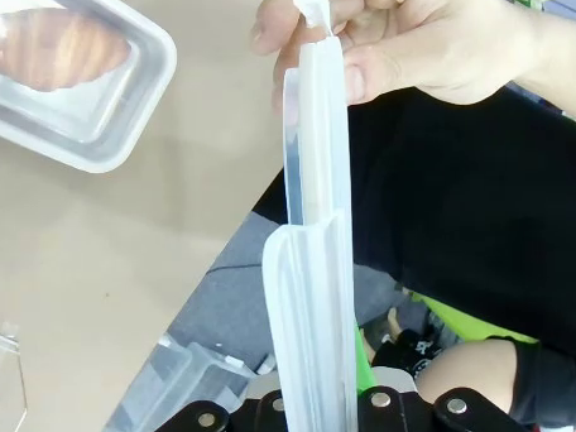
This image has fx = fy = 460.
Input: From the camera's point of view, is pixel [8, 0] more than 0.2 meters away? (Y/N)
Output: Y
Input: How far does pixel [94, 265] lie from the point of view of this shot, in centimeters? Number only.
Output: 45.0
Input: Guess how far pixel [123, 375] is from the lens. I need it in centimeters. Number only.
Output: 51.5
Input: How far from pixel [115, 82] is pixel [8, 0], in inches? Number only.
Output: 5.2
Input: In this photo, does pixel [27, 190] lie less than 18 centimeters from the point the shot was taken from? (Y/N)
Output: N
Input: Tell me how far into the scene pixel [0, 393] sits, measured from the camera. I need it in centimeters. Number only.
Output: 41.8
